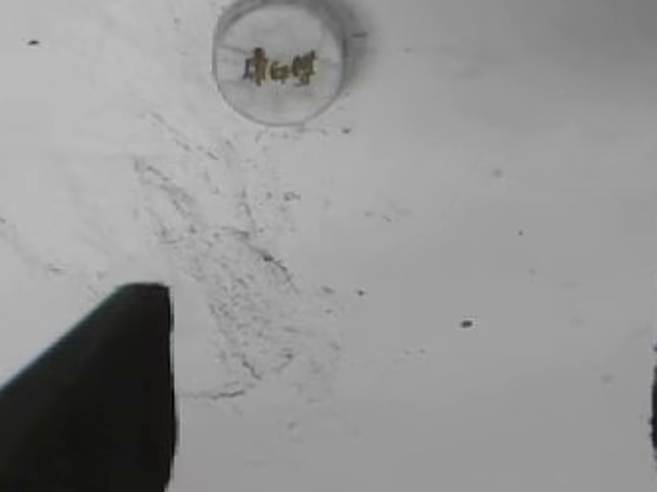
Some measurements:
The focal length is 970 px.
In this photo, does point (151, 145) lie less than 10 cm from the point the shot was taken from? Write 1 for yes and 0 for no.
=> 0
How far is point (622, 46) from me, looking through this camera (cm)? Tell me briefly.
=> Roughly 21.7 cm from the viewpoint.
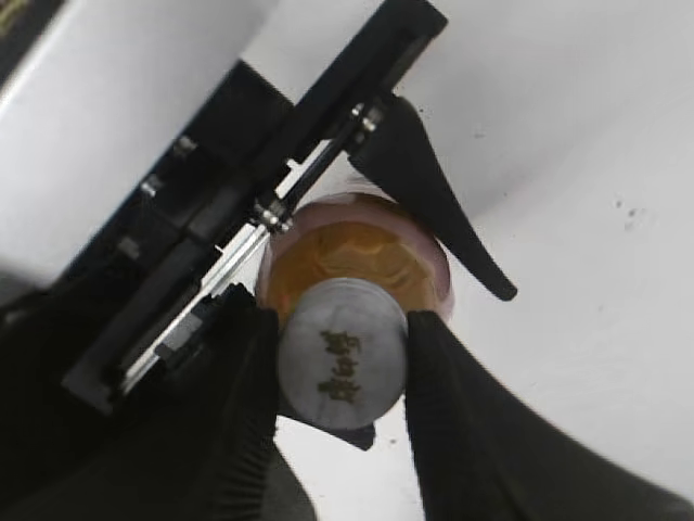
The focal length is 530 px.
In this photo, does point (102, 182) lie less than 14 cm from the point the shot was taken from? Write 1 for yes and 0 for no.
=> 1
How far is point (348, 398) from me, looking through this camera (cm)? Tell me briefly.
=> Roughly 10.9 cm from the viewpoint.
